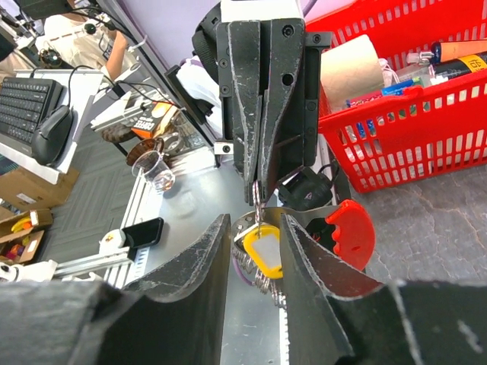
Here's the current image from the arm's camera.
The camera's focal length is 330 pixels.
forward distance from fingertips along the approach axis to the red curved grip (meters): 0.01
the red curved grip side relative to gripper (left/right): right
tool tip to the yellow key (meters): 0.02
